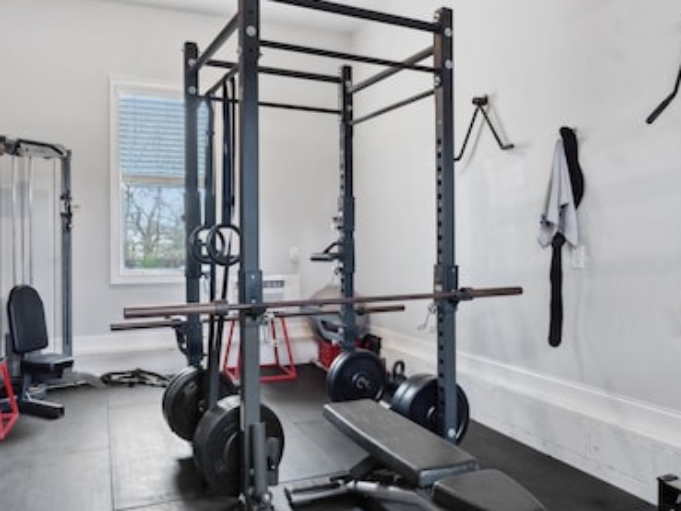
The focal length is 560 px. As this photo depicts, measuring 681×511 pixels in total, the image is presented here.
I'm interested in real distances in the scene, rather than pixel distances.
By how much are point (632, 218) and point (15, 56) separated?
4943 millimetres

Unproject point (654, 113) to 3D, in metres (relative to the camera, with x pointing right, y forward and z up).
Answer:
(1.45, 2.66, 0.66)

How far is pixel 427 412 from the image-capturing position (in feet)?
9.37

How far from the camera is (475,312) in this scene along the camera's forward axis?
12.9ft

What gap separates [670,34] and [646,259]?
1047 millimetres

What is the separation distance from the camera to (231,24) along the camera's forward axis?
252cm

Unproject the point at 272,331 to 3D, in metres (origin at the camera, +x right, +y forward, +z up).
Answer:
(-0.68, 5.53, -0.75)

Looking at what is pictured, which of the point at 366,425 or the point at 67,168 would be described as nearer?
the point at 366,425

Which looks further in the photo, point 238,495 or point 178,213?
point 178,213

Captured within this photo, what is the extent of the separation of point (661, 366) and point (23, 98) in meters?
5.15

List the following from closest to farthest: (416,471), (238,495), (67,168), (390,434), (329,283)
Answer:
(416,471)
(390,434)
(238,495)
(67,168)
(329,283)

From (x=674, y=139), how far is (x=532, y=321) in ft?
4.28

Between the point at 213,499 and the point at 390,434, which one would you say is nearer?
the point at 390,434

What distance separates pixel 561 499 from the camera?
8.97 feet

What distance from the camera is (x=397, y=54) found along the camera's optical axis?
5006 mm

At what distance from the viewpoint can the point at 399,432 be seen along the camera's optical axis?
2.17 metres

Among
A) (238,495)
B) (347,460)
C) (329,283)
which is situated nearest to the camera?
(238,495)

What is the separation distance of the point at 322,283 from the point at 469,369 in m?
2.24

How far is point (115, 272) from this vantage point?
5084 millimetres

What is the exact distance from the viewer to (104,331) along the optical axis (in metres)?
5.04

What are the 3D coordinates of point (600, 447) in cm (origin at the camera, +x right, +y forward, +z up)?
(134, 295, -100)

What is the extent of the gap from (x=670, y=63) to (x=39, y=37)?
15.9 ft

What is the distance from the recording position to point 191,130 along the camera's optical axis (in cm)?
347
